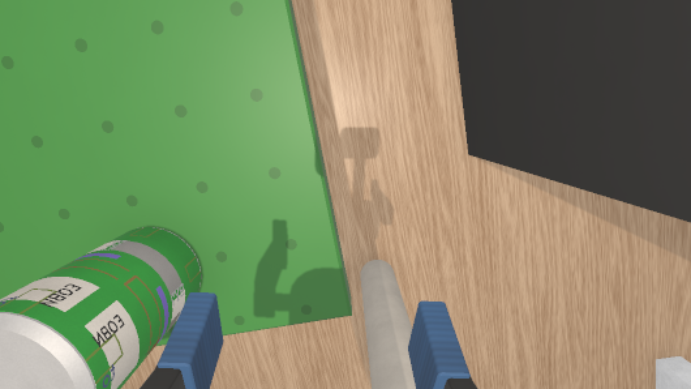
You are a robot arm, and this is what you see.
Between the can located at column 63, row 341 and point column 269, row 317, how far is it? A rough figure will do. 14 centimeters.
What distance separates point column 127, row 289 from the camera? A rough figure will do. 18 centimeters.
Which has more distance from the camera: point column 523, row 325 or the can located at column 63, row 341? Point column 523, row 325.
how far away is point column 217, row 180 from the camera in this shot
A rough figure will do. 24 centimeters.
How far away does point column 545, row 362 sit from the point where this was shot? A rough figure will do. 105 centimeters.
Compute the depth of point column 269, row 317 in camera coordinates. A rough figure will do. 26 centimeters.
